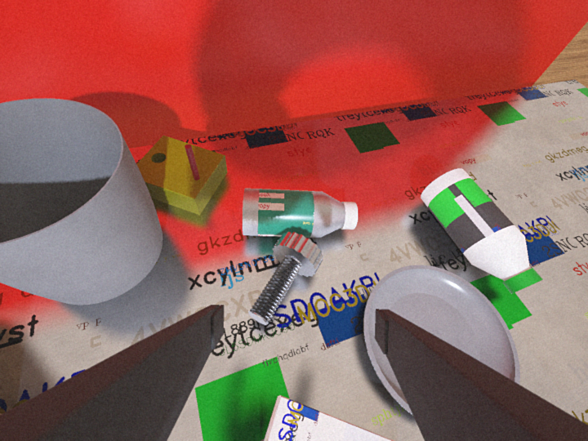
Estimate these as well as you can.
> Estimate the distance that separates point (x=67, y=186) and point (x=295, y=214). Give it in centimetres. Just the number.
22.8
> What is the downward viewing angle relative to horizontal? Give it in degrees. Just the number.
57
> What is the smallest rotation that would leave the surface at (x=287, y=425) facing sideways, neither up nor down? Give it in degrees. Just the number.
90
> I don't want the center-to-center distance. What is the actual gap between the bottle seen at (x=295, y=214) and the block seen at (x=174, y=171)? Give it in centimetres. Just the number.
4.3
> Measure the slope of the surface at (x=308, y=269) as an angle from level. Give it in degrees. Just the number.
90
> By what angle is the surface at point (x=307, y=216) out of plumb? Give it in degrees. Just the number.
51
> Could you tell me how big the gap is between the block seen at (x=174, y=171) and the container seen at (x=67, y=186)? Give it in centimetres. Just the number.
1.1
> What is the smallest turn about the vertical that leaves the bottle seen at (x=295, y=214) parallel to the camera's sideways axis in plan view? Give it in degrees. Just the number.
2
